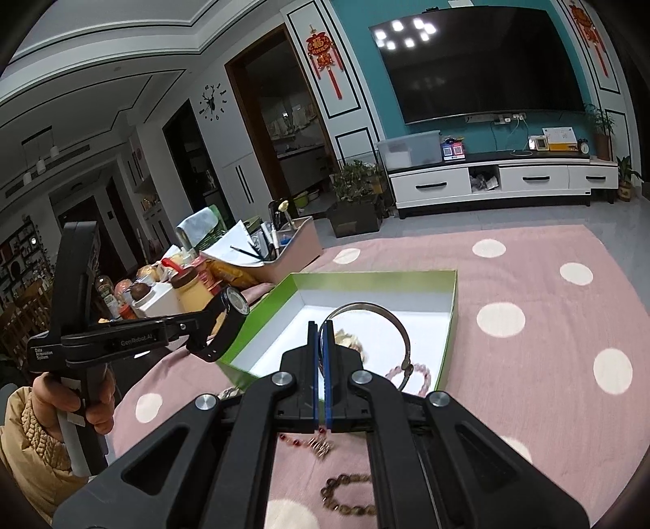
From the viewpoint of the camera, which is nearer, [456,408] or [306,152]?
[456,408]

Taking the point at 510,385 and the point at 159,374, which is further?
the point at 159,374

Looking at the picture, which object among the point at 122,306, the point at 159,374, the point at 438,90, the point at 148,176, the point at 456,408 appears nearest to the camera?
the point at 456,408

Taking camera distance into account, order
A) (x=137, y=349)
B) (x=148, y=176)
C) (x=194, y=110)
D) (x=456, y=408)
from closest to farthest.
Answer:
(x=456, y=408) → (x=137, y=349) → (x=194, y=110) → (x=148, y=176)

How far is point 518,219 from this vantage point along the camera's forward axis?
1262mm

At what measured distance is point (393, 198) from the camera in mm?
1991

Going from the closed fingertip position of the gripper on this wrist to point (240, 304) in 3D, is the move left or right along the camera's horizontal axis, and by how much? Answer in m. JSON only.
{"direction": "left", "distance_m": 0.072}

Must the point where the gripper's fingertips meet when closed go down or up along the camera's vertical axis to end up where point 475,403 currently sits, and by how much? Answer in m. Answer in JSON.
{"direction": "down", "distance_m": 0.106}

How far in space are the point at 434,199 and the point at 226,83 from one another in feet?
8.313

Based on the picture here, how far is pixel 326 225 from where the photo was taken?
238.1 centimetres

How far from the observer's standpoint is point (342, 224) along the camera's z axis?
194.8cm

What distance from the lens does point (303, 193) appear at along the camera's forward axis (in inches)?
133.60

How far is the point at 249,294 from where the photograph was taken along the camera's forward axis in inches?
21.11

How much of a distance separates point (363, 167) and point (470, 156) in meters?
0.874

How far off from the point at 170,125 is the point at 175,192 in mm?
1126

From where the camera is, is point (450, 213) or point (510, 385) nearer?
point (510, 385)

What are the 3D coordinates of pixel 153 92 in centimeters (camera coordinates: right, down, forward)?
(-227.6, -233.6, 219.9)

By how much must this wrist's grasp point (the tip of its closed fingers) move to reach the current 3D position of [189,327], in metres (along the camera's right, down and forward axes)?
(-0.115, 0.018, 0.061)

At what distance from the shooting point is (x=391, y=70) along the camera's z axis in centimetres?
148.3

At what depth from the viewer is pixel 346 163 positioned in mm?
2136

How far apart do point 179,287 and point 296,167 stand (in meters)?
3.197

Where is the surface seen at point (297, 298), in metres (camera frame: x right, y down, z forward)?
(-0.042, 0.061, 0.446)

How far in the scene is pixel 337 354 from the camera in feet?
0.323

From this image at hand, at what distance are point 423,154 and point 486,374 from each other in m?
1.691

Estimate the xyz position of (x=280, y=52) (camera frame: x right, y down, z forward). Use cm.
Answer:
(-50.6, -261.2, 223.6)

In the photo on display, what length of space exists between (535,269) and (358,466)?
15.63 inches

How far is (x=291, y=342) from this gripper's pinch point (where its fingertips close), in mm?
274
